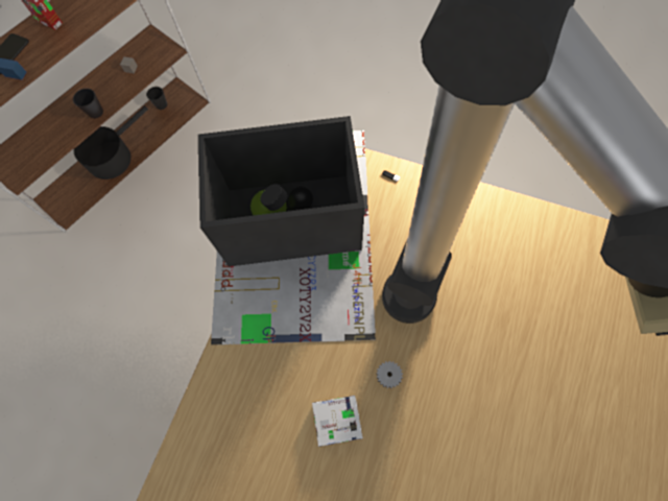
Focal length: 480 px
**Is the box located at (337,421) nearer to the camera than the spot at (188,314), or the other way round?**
the box located at (337,421)

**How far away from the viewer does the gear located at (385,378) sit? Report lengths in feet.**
3.2 feet

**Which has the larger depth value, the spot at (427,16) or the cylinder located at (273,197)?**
the spot at (427,16)

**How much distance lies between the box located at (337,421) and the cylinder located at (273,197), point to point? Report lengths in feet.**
1.5 feet

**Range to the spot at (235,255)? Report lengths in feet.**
3.3 feet

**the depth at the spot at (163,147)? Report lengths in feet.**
7.2 feet

